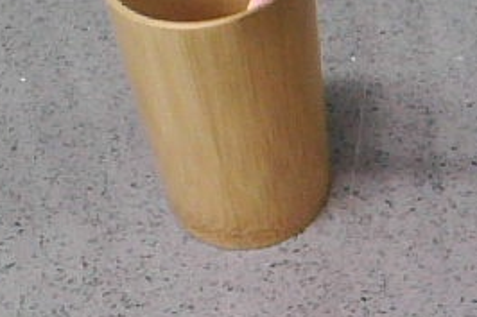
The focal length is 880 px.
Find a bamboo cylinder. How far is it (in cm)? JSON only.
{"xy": [225, 76], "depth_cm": 32.2}
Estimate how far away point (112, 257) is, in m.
0.41
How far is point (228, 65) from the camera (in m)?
0.32
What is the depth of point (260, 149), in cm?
35.7
